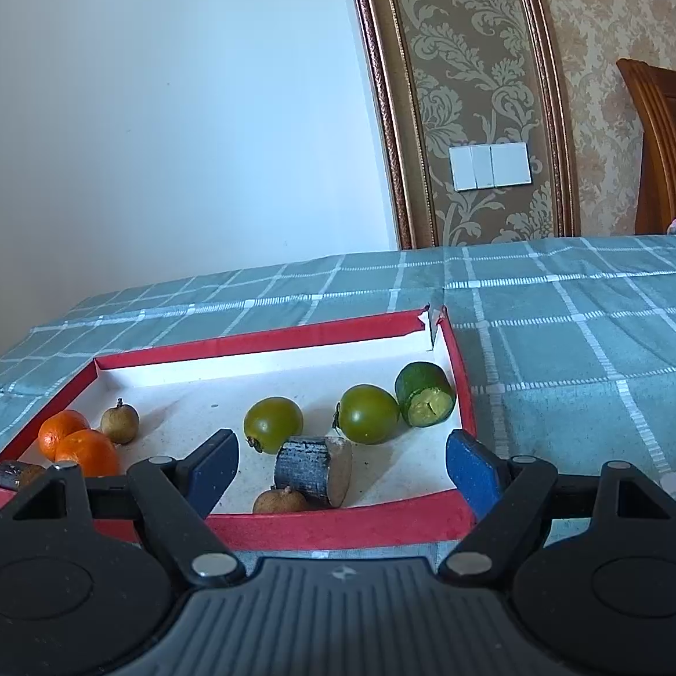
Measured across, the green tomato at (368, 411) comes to 4 centimeters.
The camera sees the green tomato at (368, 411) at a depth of 24 centimeters.
